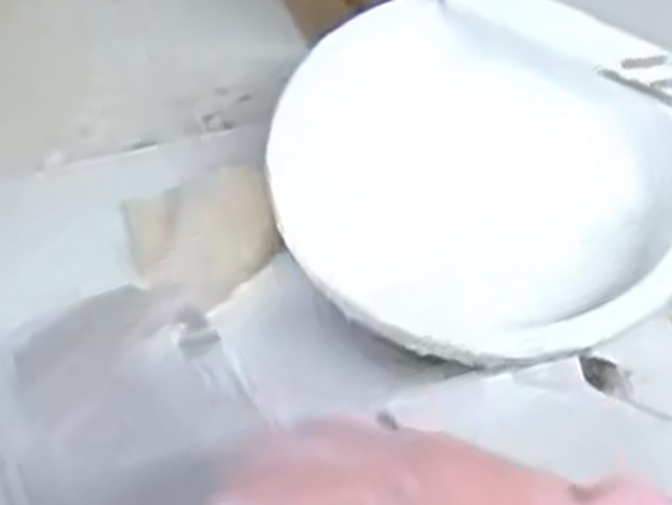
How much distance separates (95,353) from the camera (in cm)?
34.4

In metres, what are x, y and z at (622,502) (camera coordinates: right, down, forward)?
(0.067, 0.058, 0.276)

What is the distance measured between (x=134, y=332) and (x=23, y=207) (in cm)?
35.0

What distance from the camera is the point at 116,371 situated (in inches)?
13.50

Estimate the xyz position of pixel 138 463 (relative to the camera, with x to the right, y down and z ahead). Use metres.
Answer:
(-0.053, 0.056, 0.320)

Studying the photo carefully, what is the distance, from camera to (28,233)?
674mm

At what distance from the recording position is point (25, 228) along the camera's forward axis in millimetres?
676

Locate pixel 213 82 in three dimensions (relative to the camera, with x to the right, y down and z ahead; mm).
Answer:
(-76, -106, 727)

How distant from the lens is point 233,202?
63.5 centimetres

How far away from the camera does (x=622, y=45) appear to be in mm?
622

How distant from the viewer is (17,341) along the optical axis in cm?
33.7

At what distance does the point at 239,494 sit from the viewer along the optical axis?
0.255 meters

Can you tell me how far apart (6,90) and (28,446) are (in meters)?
0.442

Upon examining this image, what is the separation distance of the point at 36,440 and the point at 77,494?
19 millimetres

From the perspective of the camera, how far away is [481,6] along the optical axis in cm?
64.0
